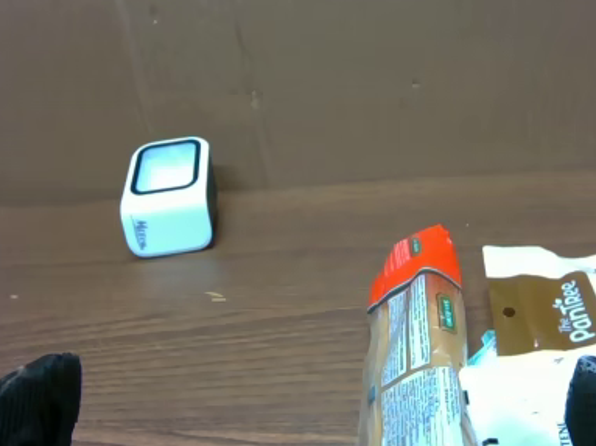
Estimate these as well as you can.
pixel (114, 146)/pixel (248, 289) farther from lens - Pixel (114, 146)
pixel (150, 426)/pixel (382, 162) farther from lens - Pixel (382, 162)
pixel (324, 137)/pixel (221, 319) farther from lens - Pixel (324, 137)
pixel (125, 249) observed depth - 0.567 metres
